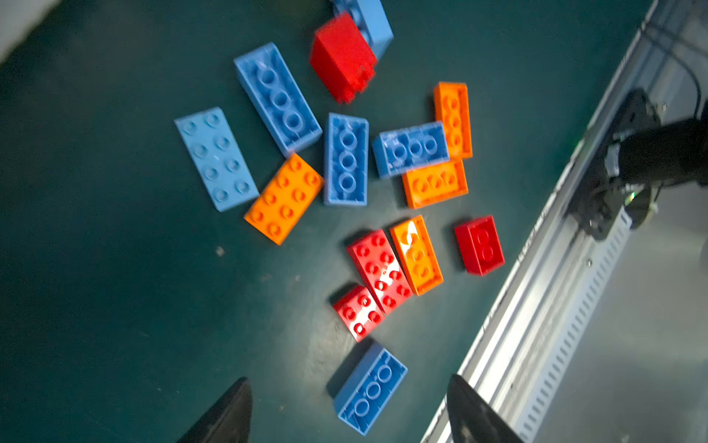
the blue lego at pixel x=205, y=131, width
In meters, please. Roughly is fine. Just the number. 0.03
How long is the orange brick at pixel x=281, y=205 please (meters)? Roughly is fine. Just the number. 0.06
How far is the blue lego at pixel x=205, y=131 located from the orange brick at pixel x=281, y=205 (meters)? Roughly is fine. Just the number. 0.07
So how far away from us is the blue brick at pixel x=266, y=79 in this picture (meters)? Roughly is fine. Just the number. 0.18
